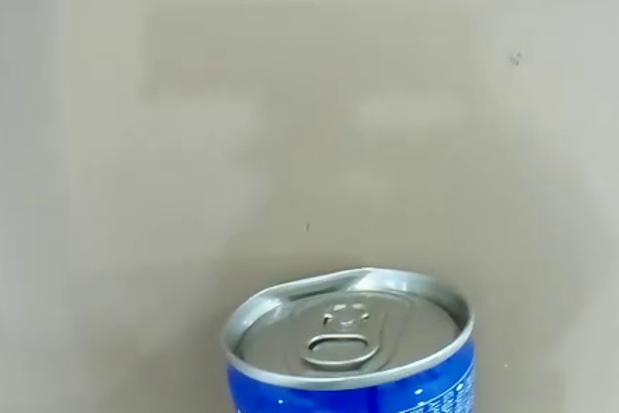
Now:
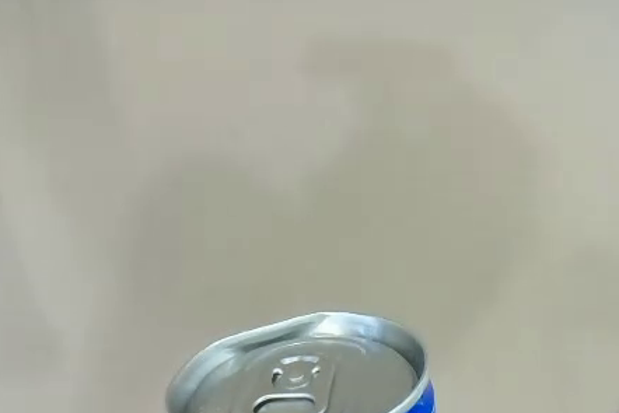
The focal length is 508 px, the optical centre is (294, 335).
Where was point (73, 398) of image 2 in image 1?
out of view
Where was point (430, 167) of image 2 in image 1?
out of view
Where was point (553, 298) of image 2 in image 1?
out of view
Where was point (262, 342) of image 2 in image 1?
moved
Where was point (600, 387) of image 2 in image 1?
out of view
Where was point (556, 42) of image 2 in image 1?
out of view
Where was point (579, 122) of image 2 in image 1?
out of view
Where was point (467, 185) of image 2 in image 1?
out of view
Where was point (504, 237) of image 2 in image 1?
out of view
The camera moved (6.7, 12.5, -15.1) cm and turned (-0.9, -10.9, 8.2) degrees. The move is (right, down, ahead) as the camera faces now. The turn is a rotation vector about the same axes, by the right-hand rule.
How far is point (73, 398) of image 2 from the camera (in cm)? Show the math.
In image 1: out of view, so can't triangulate
Estimated depth ≈ 37.3 cm
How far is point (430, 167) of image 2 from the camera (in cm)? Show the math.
In image 1: out of view, so can't triangulate
Estimated depth ≈ 28.8 cm
